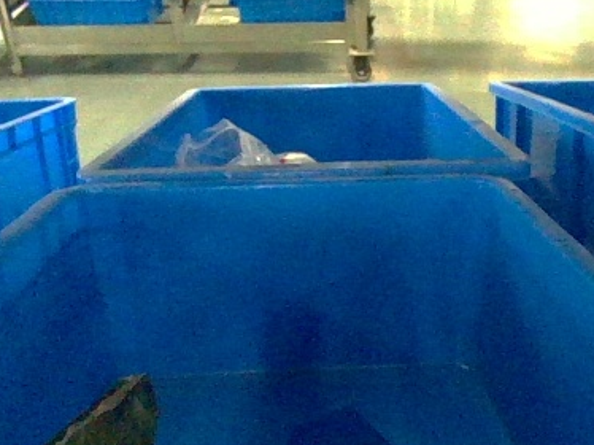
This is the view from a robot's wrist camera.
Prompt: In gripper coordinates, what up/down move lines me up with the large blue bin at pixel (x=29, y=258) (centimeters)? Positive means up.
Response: -12.3

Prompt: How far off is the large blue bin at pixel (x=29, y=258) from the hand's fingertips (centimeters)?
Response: 33.9

